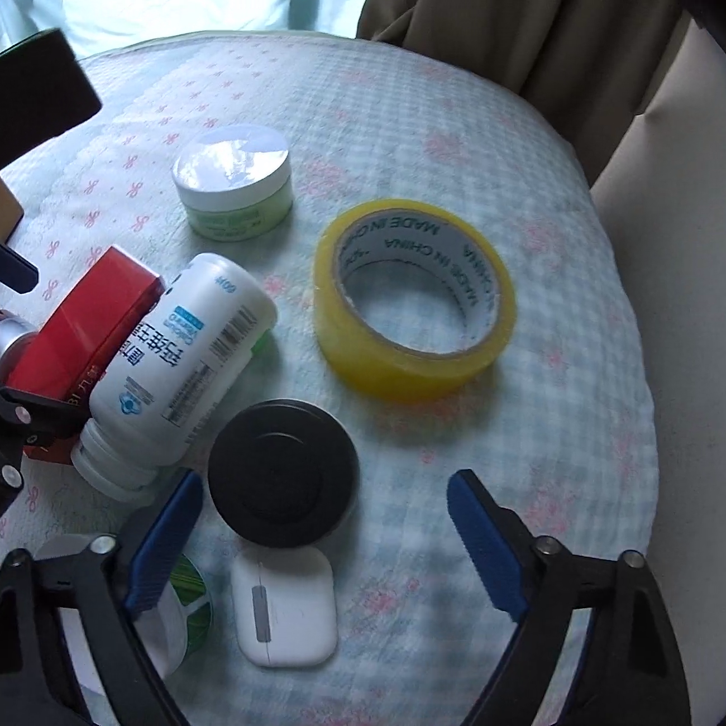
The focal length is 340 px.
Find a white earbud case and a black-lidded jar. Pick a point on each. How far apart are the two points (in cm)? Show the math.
White earbud case: pixel (285, 606), depth ~ 12.5 cm
Black-lidded jar: pixel (283, 486), depth ~ 12.2 cm
Difference in the image plane ~ 5.9 cm
Depth difference = 12.5 - 12.2 = 0.3 cm
Straight-line distance = sqrt(difference in the image plane**2 + depth difference**2) = sqrt(5.9**2 + 0.3**2) = 5.9 cm
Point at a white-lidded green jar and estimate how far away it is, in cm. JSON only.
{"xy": [232, 178], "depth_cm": 16.0}
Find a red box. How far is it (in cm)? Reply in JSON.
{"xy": [94, 329], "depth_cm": 12.9}
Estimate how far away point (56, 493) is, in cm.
14.1
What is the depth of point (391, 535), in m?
0.151
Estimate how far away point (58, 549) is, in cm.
9.1
